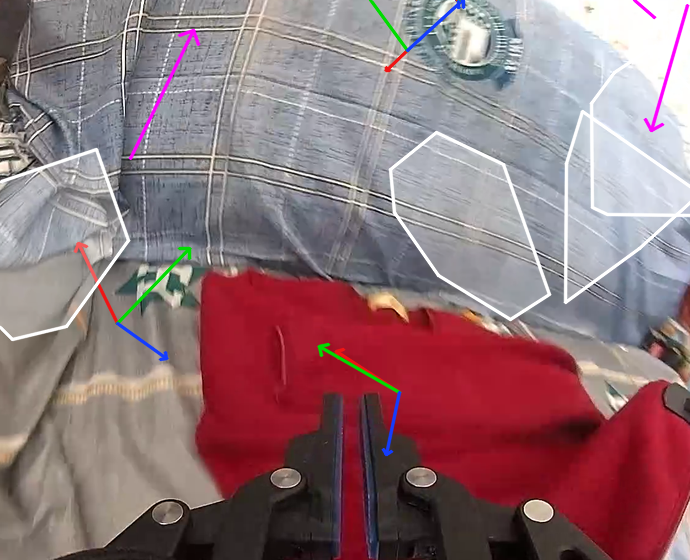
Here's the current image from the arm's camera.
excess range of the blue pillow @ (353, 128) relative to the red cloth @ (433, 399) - 72 millimetres
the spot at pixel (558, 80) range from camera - 393 millimetres
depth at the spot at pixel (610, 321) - 557 millimetres
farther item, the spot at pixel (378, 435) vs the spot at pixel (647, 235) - The spot at pixel (647, 235)
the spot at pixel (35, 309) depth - 230 millimetres
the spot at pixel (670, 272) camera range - 556 millimetres
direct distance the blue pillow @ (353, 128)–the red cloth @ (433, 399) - 276 millimetres
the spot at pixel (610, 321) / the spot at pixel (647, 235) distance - 173 millimetres
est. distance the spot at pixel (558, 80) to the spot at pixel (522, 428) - 432 millimetres
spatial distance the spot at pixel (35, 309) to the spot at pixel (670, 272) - 971 millimetres
